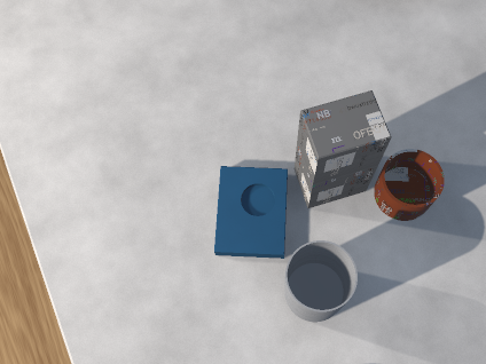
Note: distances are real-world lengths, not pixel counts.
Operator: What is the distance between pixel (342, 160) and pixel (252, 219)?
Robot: Roughly 9.7 centimetres.
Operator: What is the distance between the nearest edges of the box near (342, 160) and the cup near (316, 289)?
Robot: Roughly 4.1 centimetres.
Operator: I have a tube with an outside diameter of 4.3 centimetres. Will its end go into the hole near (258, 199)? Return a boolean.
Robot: False
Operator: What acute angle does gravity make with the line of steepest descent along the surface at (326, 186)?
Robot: Roughly 0 deg.
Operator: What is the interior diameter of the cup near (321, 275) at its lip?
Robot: Roughly 4.3 centimetres.
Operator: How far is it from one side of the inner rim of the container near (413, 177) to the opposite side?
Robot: Roughly 4.0 centimetres.
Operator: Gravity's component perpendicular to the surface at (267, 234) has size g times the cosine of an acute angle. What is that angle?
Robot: Roughly 0 deg.
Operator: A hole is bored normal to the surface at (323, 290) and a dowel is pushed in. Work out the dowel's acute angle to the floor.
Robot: Roughly 90 deg.
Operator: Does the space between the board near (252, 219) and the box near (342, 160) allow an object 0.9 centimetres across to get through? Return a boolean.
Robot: False
